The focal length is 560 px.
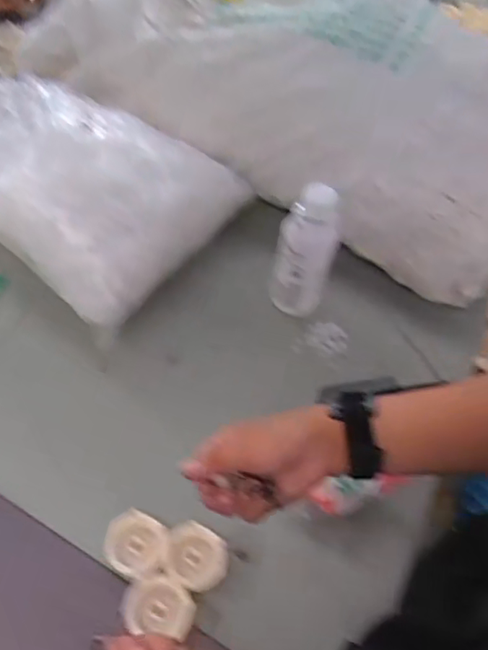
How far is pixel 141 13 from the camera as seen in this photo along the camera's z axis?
942 millimetres

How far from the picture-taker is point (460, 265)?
0.764m

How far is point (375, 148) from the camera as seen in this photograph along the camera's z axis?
2.519 ft

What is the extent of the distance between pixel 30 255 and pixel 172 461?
0.340 meters

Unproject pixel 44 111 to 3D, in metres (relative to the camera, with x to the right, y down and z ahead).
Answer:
(-0.268, -0.287, 0.733)

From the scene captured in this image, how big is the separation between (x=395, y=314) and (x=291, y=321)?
0.147 meters

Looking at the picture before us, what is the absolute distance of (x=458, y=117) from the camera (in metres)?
0.745

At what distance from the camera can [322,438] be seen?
0.433 meters

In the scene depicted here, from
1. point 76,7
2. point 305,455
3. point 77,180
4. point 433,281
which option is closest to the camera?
point 305,455

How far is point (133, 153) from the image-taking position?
75.1 cm

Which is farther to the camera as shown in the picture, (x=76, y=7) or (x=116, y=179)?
(x=76, y=7)

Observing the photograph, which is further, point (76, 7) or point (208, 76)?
point (76, 7)

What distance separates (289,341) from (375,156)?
0.282 m

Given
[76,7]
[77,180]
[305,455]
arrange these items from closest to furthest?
[305,455] → [77,180] → [76,7]

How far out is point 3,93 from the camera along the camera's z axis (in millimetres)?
758

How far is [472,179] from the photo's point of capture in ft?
2.718

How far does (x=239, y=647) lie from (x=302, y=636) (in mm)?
63

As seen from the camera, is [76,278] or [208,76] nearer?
[76,278]

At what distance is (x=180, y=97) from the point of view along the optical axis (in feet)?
2.723

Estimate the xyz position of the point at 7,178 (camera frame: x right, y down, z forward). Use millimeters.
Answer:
(-311, -193, 719)

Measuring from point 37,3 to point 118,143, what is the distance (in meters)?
0.790

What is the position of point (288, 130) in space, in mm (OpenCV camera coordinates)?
(61, -270, 772)

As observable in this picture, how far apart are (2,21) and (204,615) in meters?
1.179
